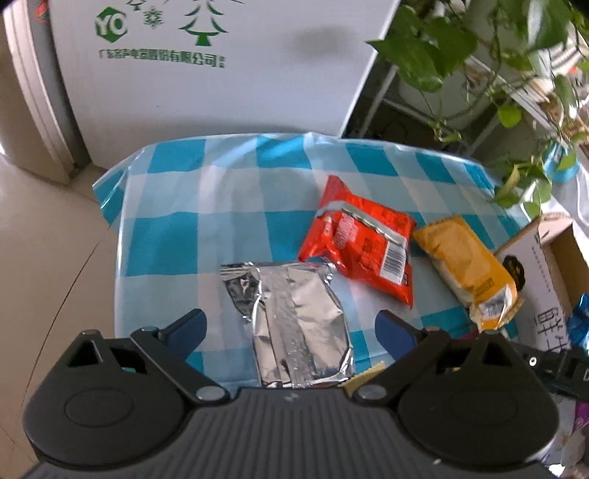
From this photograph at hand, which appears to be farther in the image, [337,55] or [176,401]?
[337,55]

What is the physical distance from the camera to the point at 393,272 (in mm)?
195

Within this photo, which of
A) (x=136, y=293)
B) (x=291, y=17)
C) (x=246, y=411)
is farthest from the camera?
(x=291, y=17)

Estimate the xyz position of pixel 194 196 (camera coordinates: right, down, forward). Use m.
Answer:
(-0.083, -0.044, 0.223)

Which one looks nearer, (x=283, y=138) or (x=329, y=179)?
(x=329, y=179)

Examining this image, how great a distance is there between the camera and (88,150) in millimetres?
470

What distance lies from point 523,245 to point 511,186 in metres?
0.120

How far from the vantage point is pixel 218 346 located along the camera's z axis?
164mm

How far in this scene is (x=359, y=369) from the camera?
0.173 metres

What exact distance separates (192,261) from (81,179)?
1.886 ft

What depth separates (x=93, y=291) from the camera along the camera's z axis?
41.7 cm

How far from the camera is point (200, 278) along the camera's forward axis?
18.6 centimetres

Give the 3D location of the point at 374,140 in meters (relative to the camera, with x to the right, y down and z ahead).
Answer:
(0.106, -0.136, 0.321)

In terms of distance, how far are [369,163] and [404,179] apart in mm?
47

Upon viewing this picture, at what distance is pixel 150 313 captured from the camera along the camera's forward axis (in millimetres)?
166

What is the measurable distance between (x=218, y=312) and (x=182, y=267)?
43 millimetres

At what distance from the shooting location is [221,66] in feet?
0.851

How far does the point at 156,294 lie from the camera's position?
0.173 meters

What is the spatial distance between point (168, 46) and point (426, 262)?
1.236 feet

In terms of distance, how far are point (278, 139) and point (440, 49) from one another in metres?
0.205

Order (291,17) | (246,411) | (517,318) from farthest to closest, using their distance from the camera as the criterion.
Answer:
(517,318), (291,17), (246,411)

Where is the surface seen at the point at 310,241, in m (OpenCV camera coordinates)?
(0.013, -0.005, 0.192)

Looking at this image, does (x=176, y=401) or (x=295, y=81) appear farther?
(x=295, y=81)
